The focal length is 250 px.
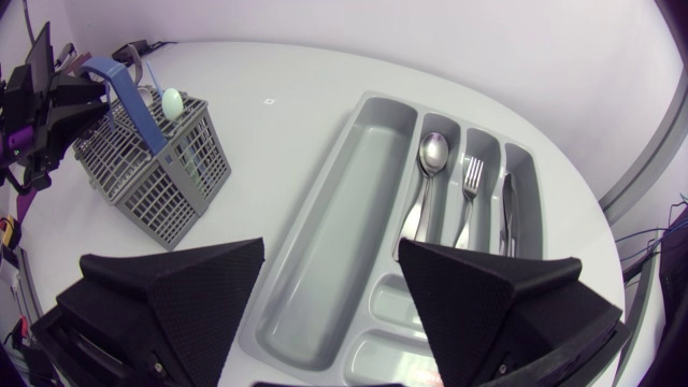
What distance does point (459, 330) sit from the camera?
0.057 meters

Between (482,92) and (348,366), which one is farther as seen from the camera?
(482,92)

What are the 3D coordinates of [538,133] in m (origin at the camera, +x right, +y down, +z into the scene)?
(0.461, -0.107, 0.403)

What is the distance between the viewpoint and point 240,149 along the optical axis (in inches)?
13.65

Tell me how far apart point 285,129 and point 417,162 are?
20.7 centimetres

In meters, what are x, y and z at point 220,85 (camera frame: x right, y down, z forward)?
(-0.249, -0.210, 0.466)

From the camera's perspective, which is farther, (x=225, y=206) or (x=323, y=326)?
(x=225, y=206)

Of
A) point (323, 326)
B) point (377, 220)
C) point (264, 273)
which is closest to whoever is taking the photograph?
point (323, 326)

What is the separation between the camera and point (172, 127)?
7.99 inches

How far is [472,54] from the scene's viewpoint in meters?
0.440

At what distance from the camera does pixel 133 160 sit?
0.565ft

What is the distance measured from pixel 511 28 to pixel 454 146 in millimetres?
357

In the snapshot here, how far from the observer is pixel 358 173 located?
32.0 centimetres

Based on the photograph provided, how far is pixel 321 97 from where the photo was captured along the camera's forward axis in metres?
0.430

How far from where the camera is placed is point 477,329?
4.9 centimetres

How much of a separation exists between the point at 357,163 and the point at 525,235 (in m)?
0.250

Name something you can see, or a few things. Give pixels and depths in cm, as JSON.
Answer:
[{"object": "organizer", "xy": [349, 215], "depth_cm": 28.1}, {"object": "spoon", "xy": [431, 154], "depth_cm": 31.7}, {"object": "knife", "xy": [506, 204], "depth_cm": 28.4}, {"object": "fork", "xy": [472, 178], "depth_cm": 30.7}]

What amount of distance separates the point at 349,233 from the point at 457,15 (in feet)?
1.641
